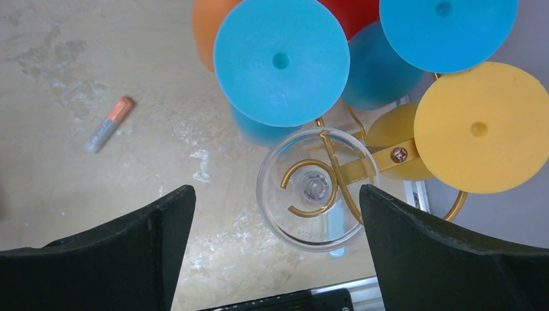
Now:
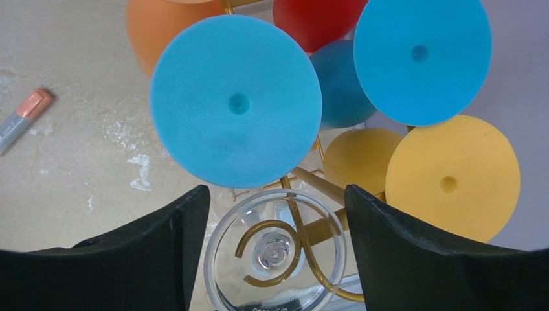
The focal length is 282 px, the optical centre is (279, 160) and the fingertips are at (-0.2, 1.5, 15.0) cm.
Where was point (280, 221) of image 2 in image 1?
[318, 161]
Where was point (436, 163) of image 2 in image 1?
[465, 109]
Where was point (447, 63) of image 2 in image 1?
[471, 14]
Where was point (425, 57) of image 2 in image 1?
[449, 12]
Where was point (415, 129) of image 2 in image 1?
[441, 77]
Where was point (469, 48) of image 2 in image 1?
out of view
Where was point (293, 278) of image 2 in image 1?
[333, 210]
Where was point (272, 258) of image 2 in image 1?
[314, 191]
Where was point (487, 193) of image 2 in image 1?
[520, 136]
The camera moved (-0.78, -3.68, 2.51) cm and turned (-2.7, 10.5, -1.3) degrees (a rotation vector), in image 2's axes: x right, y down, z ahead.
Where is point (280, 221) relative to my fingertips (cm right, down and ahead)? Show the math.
In image 1: (318, 161)
Lens distortion: small
Without the rotation = (318, 161) rotated by (2.7, -10.5, 1.3) degrees = (266, 148)
Parallax in y = 148 − 221 = -73 px
Pixels from centre = 148 − 160 = -12 px
Depth = (focal length × move down − pixels from centre × move ahead) ÷ parallax = (282 × (-3.68) − (-12) × 2.51) ÷ (-73) = (-1037.76 − (-30.12)) ÷ (-73) = -1007.64 ÷ (-73) = 13.8 cm
Right of the camera = (x − centre x) × depth ÷ focal length = (280 − 279) × 13.8 ÷ 282 = 0.0 cm
Down from the camera = (y − centre y) × depth ÷ focal length = (221 − 160) × 13.8 ÷ 282 = 3.0 cm
From the fingertips = (right, down, depth) − fingertips = (0.0, 3.0, 13.8) − (-0.2, 1.5, 15.0) = (0.2, 1.5, -1.2) cm
Between the fingers? yes
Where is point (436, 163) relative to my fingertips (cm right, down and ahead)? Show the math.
In image 1: (465, 109)
Lens distortion: small
Without the rotation = (465, 109) rotated by (2.7, -10.5, 1.3) degrees = (401, 104)
Parallax in y = 104 − 163 = -59 px
Pixels from centre = 104 − 160 = -56 px
Depth = (focal length × move down − pixels from centre × move ahead) ÷ parallax = (282 × (-3.68) − (-56) × 2.51) ÷ (-59) = (-1037.76 − (-140.56)) ÷ (-59) = -897.2 ÷ (-59) = 15.2 cm
Right of the camera = (x − centre x) × depth ÷ focal length = (436 − 279) × 15.2 ÷ 282 = 8.5 cm
Down from the camera = (y − centre y) × depth ÷ focal length = (163 − 160) × 15.2 ÷ 282 = 0.2 cm
From the fingertips = (right, down, depth) − fingertips = (8.5, 0.2, 15.2) − (-0.2, 1.5, 15.0) = (8.7, -1.3, 0.2) cm
Between the fingers? no
